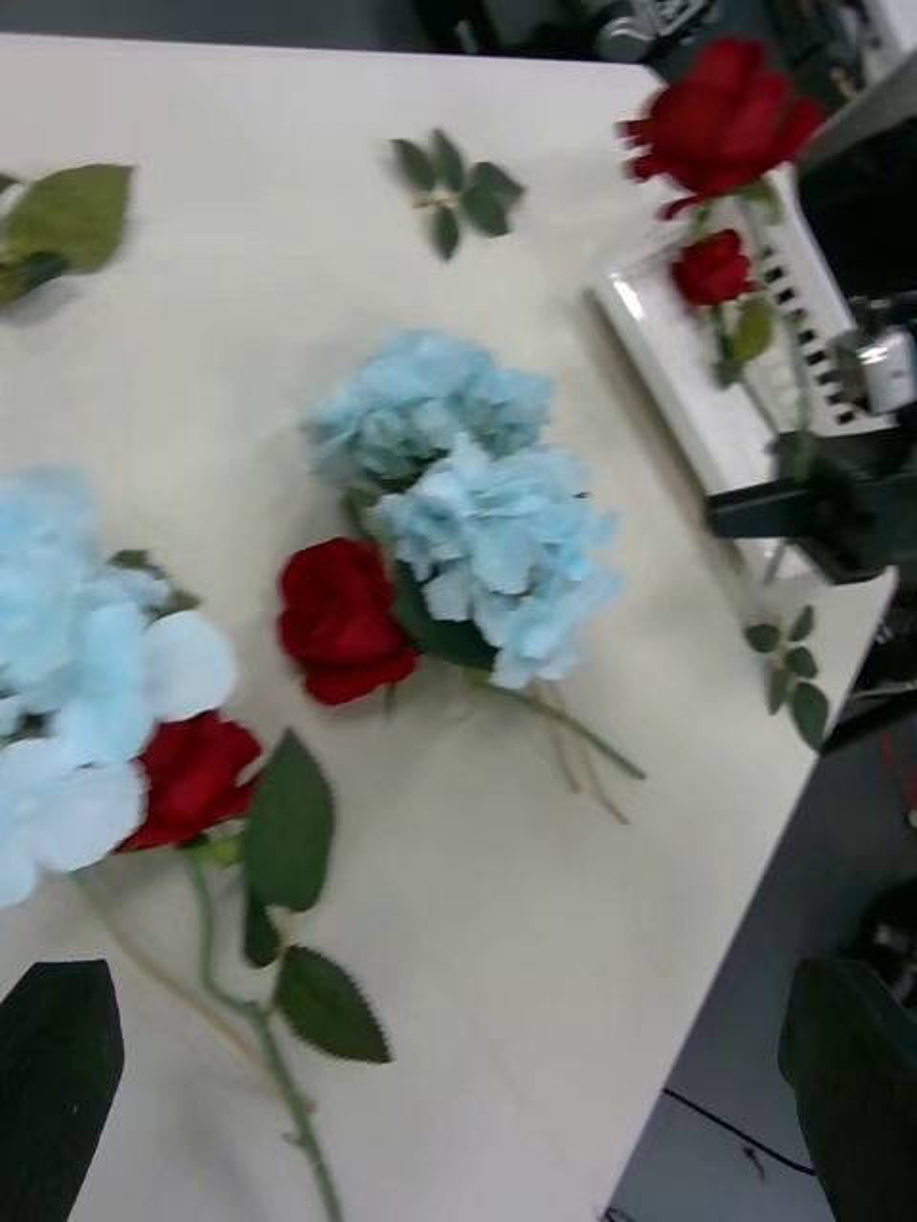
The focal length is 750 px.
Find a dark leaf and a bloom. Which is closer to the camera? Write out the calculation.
Dark leaf: at (316, 999), depth ≈ 29.7 cm
Bloom: at (339, 617), depth ≈ 35.7 cm
Compare the depths: 29.7 < 35.7
Closer: dark leaf
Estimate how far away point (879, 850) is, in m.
2.353
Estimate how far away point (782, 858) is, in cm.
200.9
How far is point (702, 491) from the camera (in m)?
0.711
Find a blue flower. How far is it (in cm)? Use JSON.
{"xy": [411, 401], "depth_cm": 41.0}
